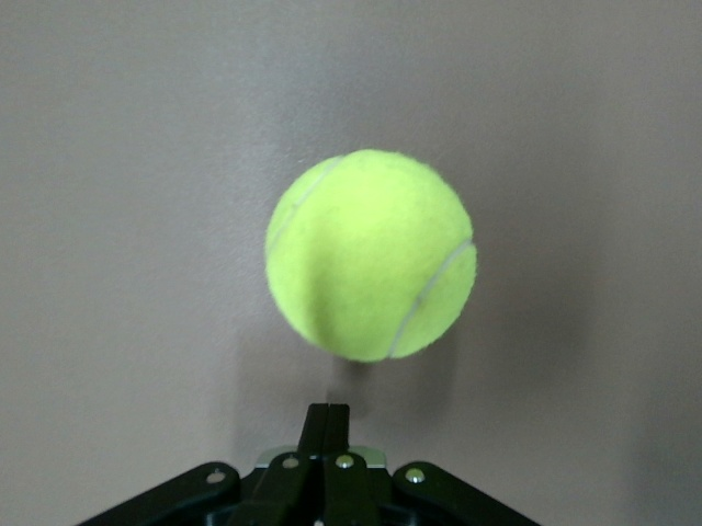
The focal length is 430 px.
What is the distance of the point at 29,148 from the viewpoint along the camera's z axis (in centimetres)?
15.9

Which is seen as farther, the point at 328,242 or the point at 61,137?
the point at 61,137

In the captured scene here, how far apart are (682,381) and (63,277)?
0.245 m

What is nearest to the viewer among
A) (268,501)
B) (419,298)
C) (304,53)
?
(268,501)

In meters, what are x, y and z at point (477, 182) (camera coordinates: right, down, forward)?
(0.046, -0.032, 0.159)

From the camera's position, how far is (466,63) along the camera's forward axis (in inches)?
6.07

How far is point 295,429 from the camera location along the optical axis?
169 mm

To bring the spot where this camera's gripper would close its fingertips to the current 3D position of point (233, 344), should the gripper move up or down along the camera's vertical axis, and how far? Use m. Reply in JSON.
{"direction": "up", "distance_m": 0.032}

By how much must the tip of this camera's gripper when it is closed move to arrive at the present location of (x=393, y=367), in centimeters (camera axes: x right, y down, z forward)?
(2.5, -2.3, 0.2)

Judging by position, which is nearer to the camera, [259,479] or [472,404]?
[259,479]

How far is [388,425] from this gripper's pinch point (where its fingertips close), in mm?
24

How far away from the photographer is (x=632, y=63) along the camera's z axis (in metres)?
0.153

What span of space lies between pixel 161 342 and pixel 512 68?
168 millimetres

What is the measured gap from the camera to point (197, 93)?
0.156 meters

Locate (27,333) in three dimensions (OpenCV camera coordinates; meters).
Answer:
(-0.129, 0.026, 0.166)

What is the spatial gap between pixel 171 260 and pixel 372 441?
0.348 feet

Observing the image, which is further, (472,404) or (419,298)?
(472,404)

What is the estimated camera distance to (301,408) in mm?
168

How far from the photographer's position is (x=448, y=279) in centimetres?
11.8

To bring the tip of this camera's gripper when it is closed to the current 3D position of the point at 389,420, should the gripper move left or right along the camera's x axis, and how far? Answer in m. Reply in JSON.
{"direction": "right", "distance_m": 0.024}

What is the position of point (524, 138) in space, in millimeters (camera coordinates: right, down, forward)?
(63, -48, 157)

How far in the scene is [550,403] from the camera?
167 mm

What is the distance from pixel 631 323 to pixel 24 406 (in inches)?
9.52

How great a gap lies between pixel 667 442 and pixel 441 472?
0.117 m

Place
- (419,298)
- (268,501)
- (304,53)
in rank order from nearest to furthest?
(268,501)
(419,298)
(304,53)

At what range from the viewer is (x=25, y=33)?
6.09 inches

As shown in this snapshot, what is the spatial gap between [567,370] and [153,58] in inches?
7.75
